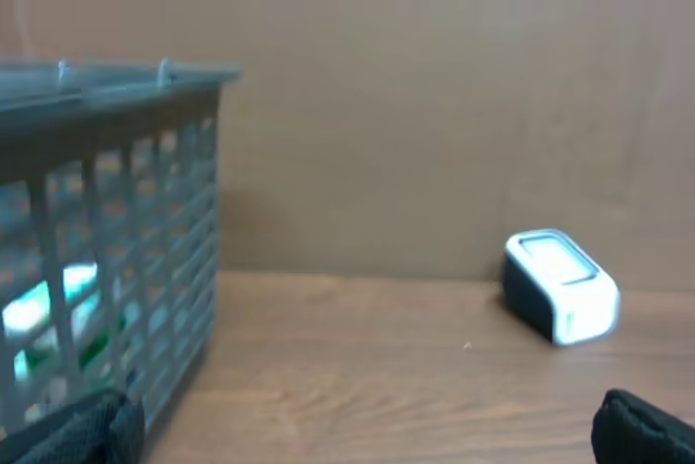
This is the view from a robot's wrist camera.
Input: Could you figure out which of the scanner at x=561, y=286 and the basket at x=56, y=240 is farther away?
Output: scanner
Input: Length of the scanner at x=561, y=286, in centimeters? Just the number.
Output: 15.1
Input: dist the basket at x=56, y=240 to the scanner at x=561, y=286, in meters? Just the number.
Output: 0.467
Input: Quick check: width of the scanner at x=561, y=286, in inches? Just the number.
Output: 4.1
